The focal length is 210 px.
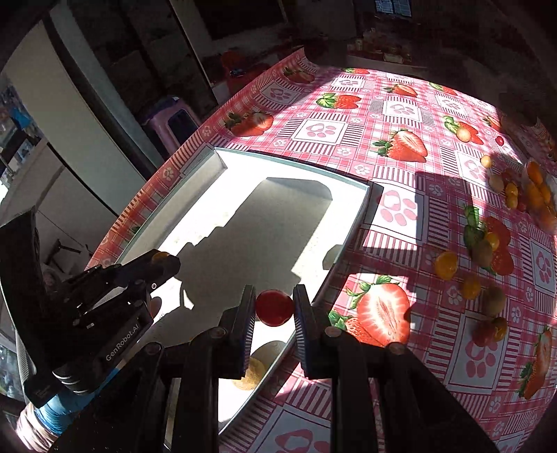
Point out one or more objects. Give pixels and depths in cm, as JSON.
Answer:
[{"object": "yellow fruit", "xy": [252, 373], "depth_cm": 13.2}, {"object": "red cherry tomato", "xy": [274, 307], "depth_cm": 11.2}, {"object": "strawberry-print tablecloth", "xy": [393, 146], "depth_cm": 23.9}]

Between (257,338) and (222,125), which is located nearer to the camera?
(257,338)

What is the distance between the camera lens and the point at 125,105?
0.784 m

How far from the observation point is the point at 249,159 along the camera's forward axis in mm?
246

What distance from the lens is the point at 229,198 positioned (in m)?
0.252

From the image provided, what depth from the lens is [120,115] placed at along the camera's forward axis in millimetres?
788

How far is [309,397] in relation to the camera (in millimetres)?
129

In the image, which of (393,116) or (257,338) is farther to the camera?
(393,116)

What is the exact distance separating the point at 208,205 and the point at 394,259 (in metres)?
0.216

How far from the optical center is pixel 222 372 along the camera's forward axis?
6.5 centimetres

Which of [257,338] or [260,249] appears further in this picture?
[260,249]

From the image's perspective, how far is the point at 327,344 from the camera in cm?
7.1

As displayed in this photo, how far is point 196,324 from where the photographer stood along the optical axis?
0.179 metres

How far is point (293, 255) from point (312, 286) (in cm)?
3.4

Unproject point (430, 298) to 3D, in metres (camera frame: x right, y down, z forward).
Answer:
(0.135, 0.051, 0.142)

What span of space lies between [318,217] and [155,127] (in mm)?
1291

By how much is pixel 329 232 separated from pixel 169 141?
1.318 m

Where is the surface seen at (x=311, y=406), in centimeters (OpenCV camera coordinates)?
(2.9, 12.8, 12.5)
